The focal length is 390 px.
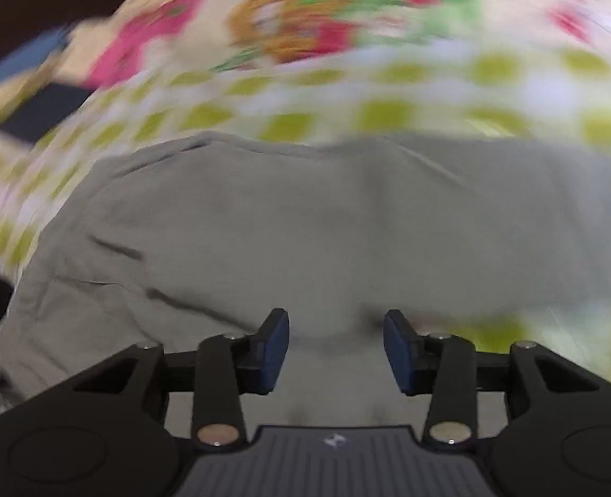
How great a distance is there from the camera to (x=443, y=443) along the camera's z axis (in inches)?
2.13

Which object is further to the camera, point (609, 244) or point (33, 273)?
point (33, 273)

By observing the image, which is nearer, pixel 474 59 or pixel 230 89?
pixel 474 59

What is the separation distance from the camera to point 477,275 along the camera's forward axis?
9.96 inches

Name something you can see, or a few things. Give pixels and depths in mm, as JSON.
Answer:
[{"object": "pants", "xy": [392, 229], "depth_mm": 270}]

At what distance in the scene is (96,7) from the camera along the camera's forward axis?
39.83 inches

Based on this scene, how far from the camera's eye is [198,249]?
0.296 metres

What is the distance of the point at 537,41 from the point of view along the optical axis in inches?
15.43

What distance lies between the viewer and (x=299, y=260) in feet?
0.896

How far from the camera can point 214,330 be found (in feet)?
0.852

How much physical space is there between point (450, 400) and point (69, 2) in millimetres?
1421

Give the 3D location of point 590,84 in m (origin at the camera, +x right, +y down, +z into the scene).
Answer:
(0.308, -0.175, 0.320)

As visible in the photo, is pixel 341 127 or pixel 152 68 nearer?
pixel 341 127

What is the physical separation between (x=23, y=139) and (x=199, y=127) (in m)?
0.487

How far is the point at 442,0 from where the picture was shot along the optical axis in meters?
0.520

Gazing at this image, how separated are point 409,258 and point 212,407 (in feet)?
0.694

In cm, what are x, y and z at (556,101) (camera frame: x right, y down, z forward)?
(25.7, -14.9, 32.7)

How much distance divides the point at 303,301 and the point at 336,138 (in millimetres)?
195
